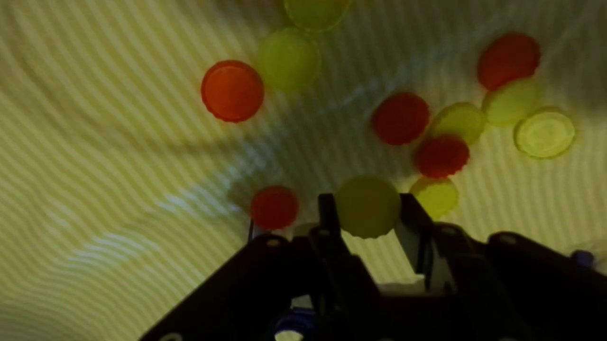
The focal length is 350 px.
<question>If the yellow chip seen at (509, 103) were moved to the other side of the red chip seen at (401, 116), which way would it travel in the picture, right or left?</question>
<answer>Left</answer>
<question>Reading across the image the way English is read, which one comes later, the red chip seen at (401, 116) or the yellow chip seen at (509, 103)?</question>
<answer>The yellow chip</answer>
